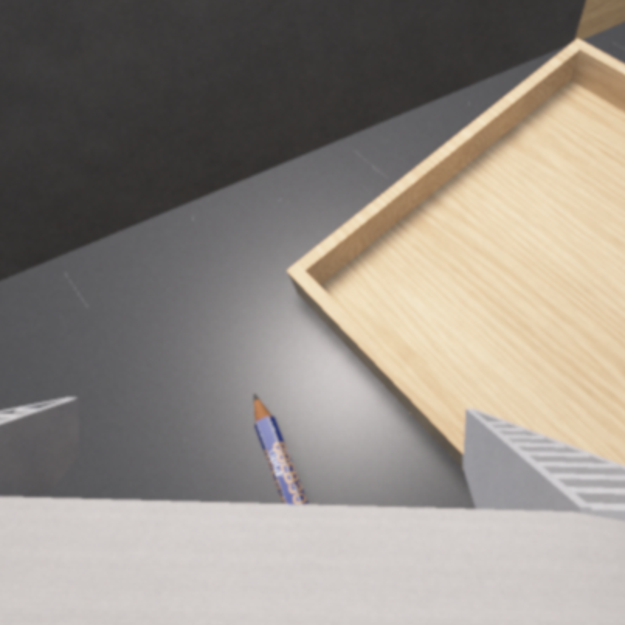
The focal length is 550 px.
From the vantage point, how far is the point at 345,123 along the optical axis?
0.82 meters

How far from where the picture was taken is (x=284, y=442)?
0.897 feet

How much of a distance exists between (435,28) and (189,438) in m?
0.67

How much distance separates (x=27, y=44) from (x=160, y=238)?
1.228 feet

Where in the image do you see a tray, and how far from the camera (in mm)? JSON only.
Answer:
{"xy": [590, 292], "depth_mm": 278}

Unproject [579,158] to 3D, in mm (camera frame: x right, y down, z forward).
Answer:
(158, -91, 311)

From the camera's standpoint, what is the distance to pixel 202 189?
0.84 m

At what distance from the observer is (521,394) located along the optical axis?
0.26 meters

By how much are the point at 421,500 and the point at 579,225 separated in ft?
0.56

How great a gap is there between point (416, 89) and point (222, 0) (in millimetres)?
341

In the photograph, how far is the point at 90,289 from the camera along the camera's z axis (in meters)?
0.34

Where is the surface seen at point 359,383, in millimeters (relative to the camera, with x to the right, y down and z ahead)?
(24, 36, 284)

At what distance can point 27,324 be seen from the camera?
0.33 metres

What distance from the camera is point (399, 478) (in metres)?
0.26

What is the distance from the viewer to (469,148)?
0.31m
